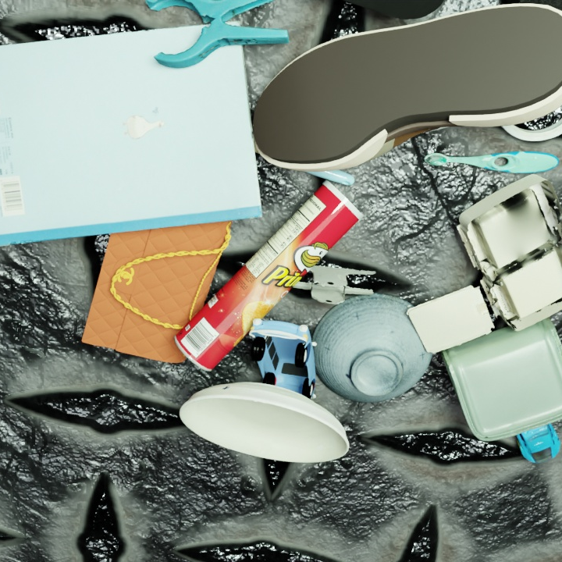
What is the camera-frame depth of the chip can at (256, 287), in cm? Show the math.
Opposite edges: (345, 197), (188, 358)
True size parallel to the image plane: about 22.1 cm
Apparent size = sqrt((345 - 188)^2 + (358 - 197)^2) = 225 px
Focal length: about 720 px
Distance = focal length * true size / apparent size = 720 * 22.1 / 225 = 70.7 cm
